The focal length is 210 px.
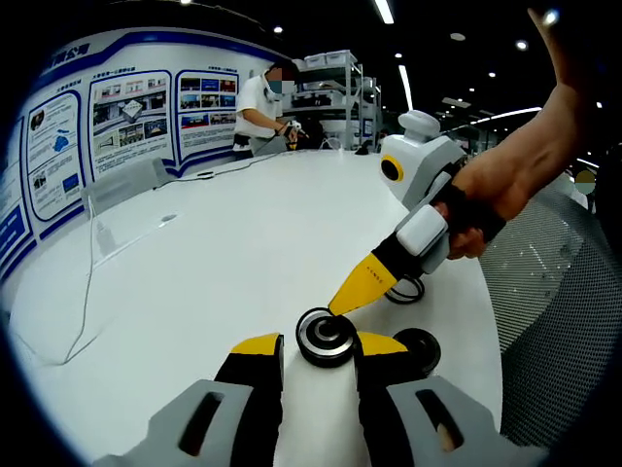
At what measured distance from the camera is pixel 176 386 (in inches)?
3.93

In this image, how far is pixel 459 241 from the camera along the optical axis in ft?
0.455

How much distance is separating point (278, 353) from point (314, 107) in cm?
257.2

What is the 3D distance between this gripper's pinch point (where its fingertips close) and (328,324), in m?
0.031

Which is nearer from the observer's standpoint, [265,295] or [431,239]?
[431,239]

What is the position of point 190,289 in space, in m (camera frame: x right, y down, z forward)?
(-0.143, 0.058, 0.199)

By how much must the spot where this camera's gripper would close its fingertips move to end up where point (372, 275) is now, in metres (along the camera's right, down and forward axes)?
(0.033, -0.035, 0.012)

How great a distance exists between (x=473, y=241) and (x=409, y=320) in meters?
0.092

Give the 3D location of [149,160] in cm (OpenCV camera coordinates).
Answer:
(-84.4, -39.8, 72.8)

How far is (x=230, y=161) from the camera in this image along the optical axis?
2472mm

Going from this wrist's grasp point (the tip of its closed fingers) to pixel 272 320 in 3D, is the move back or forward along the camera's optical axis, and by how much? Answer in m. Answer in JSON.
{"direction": "forward", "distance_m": 0.056}

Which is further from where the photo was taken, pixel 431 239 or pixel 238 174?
pixel 238 174

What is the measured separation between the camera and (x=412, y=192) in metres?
0.175

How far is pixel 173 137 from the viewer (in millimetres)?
1597

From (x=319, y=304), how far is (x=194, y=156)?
8.101 feet

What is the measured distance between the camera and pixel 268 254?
0.872ft

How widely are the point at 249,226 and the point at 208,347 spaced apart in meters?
0.234

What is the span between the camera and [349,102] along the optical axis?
75.53 inches

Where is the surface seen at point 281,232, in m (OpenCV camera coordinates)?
(-0.055, -0.011, 0.319)

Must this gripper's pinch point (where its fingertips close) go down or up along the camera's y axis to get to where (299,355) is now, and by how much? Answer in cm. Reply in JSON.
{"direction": "down", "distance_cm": 3.1}

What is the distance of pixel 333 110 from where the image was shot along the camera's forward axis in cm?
213.2

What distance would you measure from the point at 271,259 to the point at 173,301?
13.3cm

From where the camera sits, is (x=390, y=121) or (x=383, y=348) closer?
(x=383, y=348)

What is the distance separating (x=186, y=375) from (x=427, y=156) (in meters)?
0.259

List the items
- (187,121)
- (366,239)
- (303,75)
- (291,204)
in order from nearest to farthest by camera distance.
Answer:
(366,239), (291,204), (187,121), (303,75)

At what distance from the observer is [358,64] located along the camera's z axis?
204.0cm

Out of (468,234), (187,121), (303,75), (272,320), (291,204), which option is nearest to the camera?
(468,234)
